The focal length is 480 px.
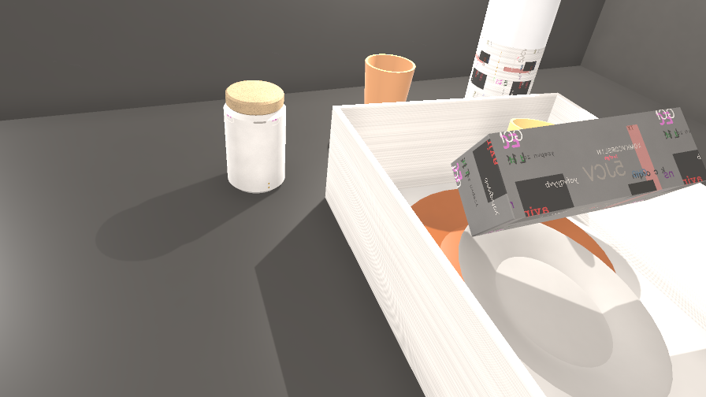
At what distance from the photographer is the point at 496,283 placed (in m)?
0.403

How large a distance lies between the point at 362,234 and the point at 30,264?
12.27 inches

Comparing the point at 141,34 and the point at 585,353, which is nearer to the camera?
the point at 585,353

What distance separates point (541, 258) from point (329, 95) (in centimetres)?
48.6

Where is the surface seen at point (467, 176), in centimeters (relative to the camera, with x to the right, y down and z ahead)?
(9.8, -1.9, 40.9)

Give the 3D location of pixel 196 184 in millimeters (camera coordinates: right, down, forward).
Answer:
(-187, -16, 573)

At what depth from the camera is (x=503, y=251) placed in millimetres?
436

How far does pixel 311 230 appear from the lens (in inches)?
20.70

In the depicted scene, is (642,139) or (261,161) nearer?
(642,139)

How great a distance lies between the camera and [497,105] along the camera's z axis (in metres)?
0.577

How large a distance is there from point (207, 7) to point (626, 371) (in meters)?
0.658

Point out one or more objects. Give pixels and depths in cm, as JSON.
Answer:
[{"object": "plate", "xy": [566, 313], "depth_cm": 40.8}, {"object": "box", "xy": [574, 168], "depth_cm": 38.3}, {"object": "jar", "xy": [255, 135], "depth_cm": 51.9}]

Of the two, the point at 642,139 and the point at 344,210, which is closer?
the point at 642,139

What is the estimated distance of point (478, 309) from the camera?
294 mm

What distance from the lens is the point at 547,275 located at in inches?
17.28

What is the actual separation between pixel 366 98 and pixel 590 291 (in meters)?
0.381

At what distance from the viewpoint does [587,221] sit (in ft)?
1.901

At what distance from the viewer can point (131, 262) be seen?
46.0 cm
